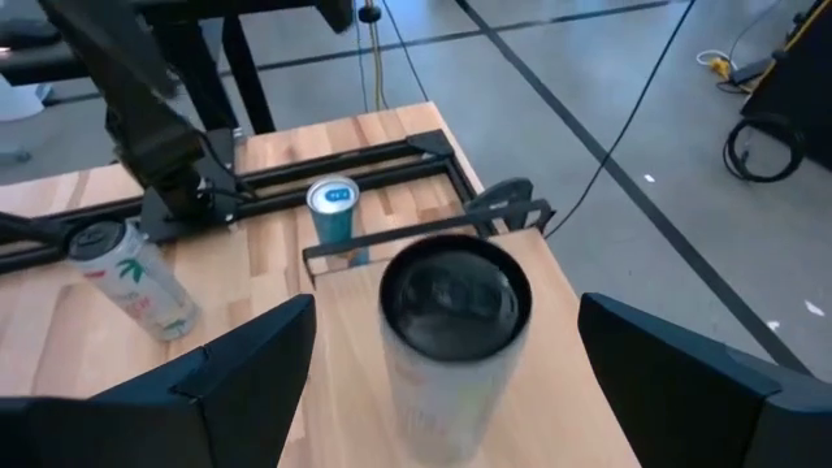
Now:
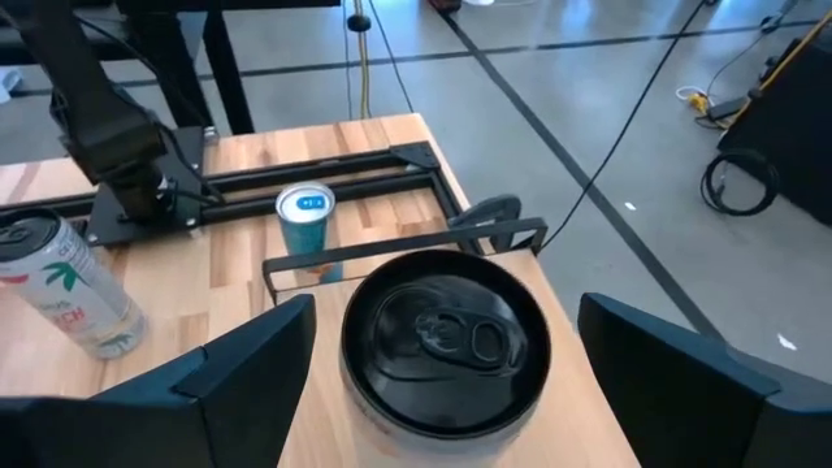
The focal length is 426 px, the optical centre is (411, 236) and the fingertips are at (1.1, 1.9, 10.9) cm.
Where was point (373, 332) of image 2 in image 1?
[401, 300]
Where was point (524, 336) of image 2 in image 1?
[516, 298]
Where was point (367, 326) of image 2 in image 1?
[399, 295]
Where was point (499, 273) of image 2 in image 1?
[499, 252]
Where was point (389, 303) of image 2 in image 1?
[412, 278]
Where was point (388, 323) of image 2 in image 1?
[412, 293]
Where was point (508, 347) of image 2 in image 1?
[505, 307]
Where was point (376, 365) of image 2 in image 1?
[407, 321]
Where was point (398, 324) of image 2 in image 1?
[420, 294]
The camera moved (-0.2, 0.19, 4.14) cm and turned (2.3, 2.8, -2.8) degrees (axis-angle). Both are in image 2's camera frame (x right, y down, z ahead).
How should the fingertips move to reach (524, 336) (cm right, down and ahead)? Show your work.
Same point in image 1: (516, 298)
Lens distortion: small
Corrected for the turn = (516, 298) rotated by (-2.3, -2.8, 2.8) degrees = (491, 319)
Disparity in x = 491 − 524 = -33 px
Pixels from centre = 491 − 411 = 80 px
Depth = (focal length × move right − pixels from centre × move ahead) ÷ disparity = (426 × (-0.2) − 80 × 4.14) ÷ (-33) = (-85.2 − 331.2) ÷ (-33) = -416.4 ÷ (-33) = 12.6 cm
Right of the camera = (x − centre x) × depth ÷ focal length = (524 − 411) × 12.6 ÷ 426 = 3.3 cm
Down from the camera = (y − centre y) × depth ÷ focal length = (336 − 236) × 12.6 ÷ 426 = 3.0 cm
From the fingertips = (right, down, depth) − fingertips = (3.3, 3.0, 12.6) − (1.1, 1.9, 10.9) = (2.2, 1.1, 1.7) cm
Between the fingers? maybe
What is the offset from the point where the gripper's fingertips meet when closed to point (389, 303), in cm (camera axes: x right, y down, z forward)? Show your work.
Same point in image 1: (412, 278)
Lens distortion: small, but there's too little parallax to triangulate reliably
Depth by eye ≈ 12.2 cm
Right of the camera = (x − centre x) × depth ÷ focal length = (389 − 411) × 12.2 ÷ 426 = -0.6 cm
Down from the camera = (y − centre y) × depth ÷ focal length = (303 − 236) × 12.2 ÷ 426 = 1.9 cm
From the fingertips = (right, down, depth) − fingertips = (-0.6, 1.9, 12.2) − (1.1, 1.9, 10.9) = (-1.7, 0.0, 1.3) cm
Between the fingers? maybe
